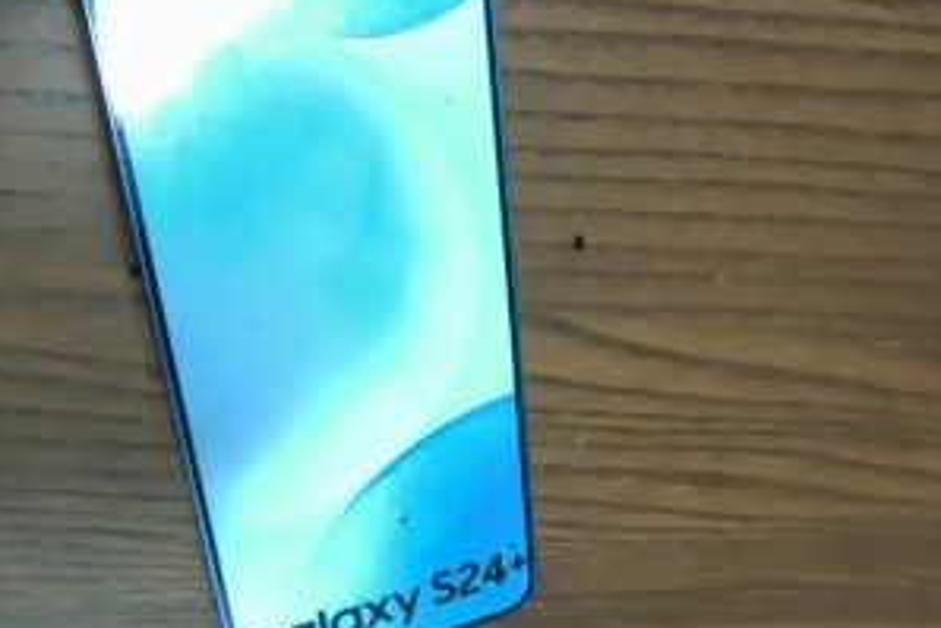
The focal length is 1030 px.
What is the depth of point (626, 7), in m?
0.217
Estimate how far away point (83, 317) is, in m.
0.196
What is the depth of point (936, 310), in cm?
28.3
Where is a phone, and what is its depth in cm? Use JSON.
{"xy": [292, 20], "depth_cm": 18.4}
